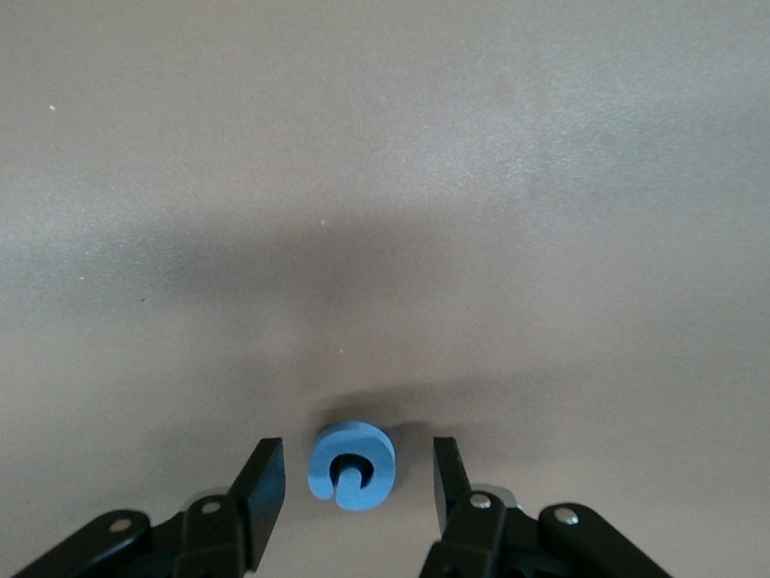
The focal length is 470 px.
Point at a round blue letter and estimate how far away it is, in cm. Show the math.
Location: (350, 465)
Edge pixels: (308, 466), (396, 466)
Size in the image = 396 - 308 = 88 px
Physical size ~ 3.1 cm
Depth = focal length * physical size / size in the image = 470 * 3.1 / 88 = 16.6 cm
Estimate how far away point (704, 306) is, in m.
0.161
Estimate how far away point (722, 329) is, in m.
0.163
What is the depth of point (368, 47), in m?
0.148
